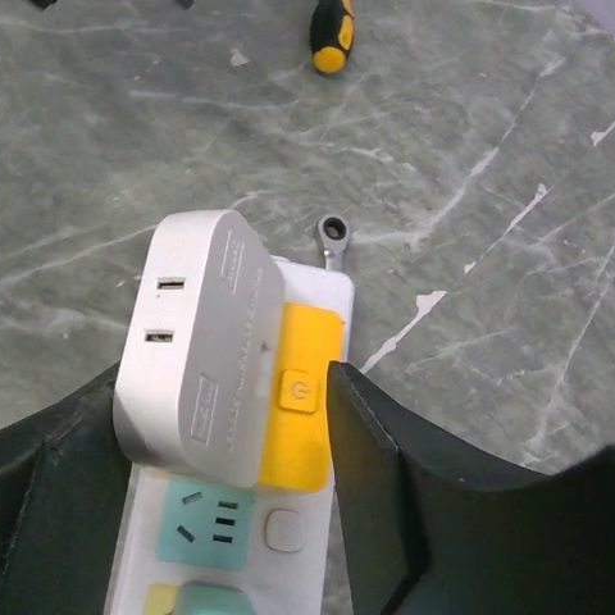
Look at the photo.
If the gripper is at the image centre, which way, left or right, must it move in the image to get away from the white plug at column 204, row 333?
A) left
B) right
B
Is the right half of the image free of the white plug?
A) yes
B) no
A
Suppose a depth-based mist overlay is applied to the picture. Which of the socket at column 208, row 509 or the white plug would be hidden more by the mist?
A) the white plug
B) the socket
B
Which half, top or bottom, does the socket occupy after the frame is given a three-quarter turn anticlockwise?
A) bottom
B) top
B
